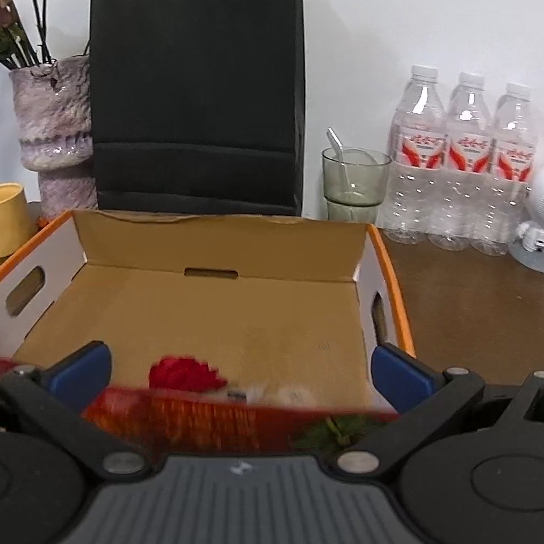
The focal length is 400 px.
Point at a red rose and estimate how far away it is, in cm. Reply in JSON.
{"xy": [185, 373], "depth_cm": 24.9}
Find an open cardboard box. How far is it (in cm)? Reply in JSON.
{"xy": [219, 245], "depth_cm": 41.6}
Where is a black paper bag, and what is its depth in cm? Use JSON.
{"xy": [196, 89], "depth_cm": 41.0}
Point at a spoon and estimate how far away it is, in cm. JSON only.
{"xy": [336, 145], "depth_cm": 50.8}
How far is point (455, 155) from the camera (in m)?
0.42
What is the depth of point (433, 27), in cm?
40.1
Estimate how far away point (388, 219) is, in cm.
48.8
